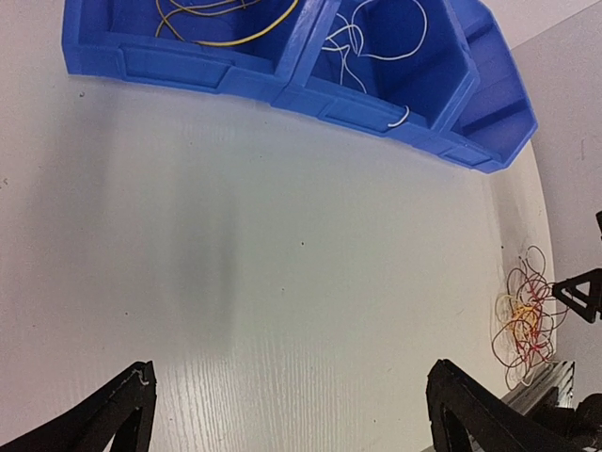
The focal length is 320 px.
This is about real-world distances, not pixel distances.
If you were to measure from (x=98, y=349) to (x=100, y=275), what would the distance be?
48mm

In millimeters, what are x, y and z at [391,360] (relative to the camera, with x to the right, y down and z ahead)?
(91, 127, 265)

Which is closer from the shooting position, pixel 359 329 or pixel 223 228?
pixel 223 228

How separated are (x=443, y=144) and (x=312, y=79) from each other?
0.157 m

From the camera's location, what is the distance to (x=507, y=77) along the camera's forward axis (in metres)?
0.319

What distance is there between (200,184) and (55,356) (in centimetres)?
15.6

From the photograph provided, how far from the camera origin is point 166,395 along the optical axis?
17.9 cm

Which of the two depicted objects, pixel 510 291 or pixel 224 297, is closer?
pixel 224 297

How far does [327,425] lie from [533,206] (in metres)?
0.536

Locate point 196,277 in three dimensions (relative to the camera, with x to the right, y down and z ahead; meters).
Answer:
(-0.064, 0.037, 0.206)

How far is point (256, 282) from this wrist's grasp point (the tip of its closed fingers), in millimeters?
134

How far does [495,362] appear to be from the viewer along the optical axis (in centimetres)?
34.4

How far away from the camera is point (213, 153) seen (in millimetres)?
229

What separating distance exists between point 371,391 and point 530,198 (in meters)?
0.485

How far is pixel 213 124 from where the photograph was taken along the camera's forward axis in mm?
233

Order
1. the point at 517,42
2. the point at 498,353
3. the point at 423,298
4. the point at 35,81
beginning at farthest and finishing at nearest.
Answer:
the point at 517,42 > the point at 498,353 > the point at 423,298 > the point at 35,81

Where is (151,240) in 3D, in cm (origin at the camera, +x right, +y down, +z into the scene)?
(-9.2, 1.3, 19.7)

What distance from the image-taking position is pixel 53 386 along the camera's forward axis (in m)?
0.146

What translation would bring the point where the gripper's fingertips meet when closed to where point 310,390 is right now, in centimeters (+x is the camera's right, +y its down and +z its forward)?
(1.5, 7.8, 13.2)

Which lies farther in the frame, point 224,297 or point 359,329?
point 359,329

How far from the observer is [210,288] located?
20.9 centimetres

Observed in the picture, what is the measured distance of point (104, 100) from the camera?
19.7 centimetres

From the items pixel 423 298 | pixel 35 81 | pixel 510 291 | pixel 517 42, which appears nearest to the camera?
pixel 35 81

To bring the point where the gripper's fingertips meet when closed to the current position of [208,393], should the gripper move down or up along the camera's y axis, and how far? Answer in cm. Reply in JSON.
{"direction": "down", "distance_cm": 6.4}

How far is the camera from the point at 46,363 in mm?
148

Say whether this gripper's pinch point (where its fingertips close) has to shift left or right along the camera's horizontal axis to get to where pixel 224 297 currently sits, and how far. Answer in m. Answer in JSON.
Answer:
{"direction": "left", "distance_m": 0.046}

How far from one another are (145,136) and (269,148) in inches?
3.82
